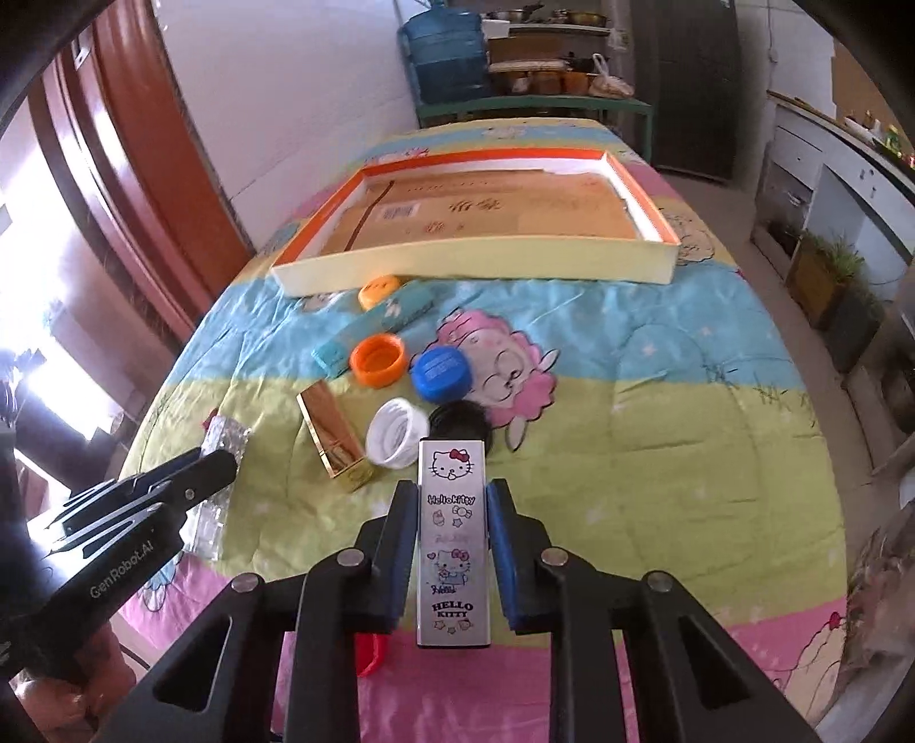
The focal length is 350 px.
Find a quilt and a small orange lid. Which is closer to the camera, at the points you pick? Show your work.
Quilt: pixel (657, 400), depth: about 15.6 cm
Small orange lid: pixel (378, 290), depth: about 22.4 cm
Depths: 15.6 < 22.4
Answer: quilt
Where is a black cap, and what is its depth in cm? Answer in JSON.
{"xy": [460, 420], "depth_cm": 15.7}
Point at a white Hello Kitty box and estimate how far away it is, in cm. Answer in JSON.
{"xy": [452, 538], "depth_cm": 11.0}
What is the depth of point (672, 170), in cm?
155.1
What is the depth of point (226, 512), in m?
0.158
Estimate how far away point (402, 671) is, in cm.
10.6
